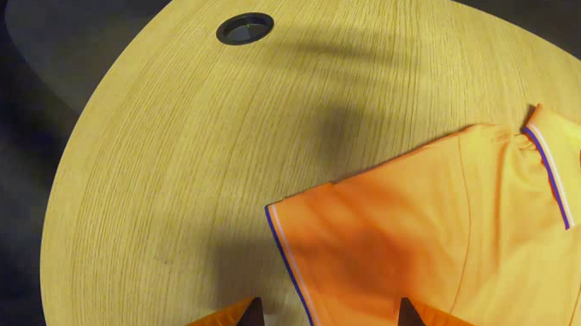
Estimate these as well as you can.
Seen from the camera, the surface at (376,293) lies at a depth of 0.139 metres.
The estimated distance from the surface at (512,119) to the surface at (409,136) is 0.110 metres.
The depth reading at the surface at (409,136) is 0.177 metres.
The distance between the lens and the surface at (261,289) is 0.148 metres.
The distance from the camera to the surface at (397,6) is 0.235 metres.
